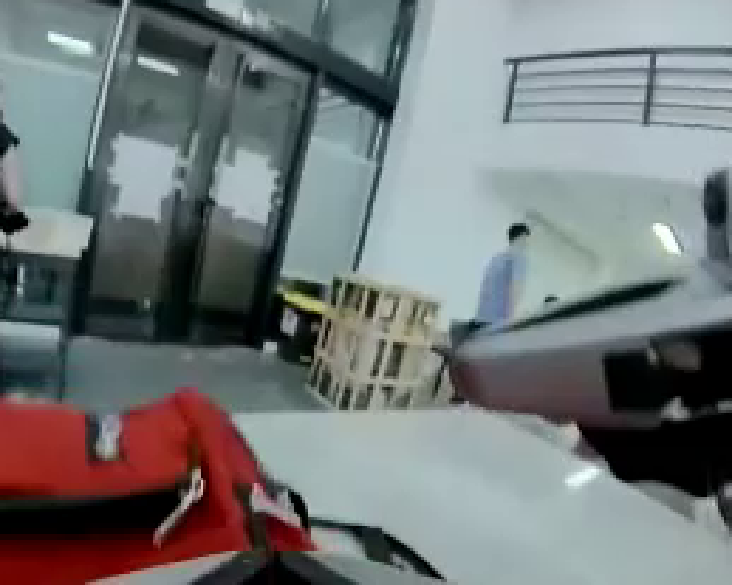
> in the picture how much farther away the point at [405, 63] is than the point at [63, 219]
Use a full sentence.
Behind the point at [63, 219], at a greater camera distance, sits the point at [405, 63], by 2.39m.
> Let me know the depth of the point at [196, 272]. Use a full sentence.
From the viewpoint of this photo, the point at [196, 272] is 3.25m away.
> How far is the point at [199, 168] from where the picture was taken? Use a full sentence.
The camera is separated from the point at [199, 168] by 3.11m.
